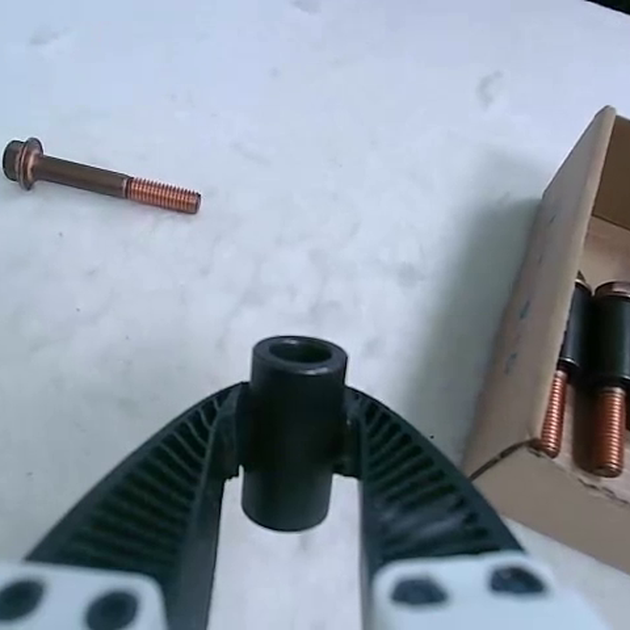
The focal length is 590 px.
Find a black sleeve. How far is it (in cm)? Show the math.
Position in the image: (297, 428)
Endpoints: (289, 530), (300, 336)
Size in the image = √((300 − 289)² + (530 − 336)²) = 194 px
Physical size ≈ 4.3 cm
Depth = focal length × physical size ÷ size in the image = 590 × 4.3 ÷ 194 = 13.1 cm
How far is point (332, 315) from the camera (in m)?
0.222
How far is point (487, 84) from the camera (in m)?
0.310
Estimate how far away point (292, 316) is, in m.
0.219
